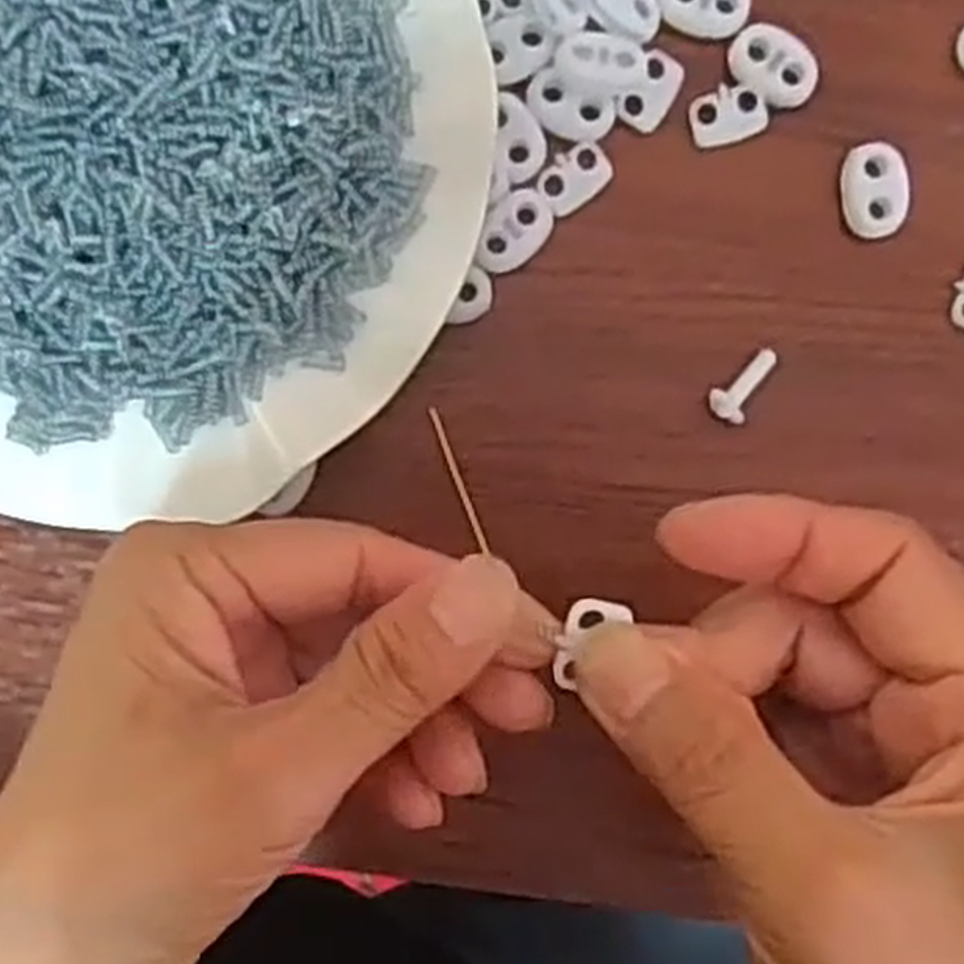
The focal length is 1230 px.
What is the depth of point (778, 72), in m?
0.30
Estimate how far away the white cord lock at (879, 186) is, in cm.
30.6
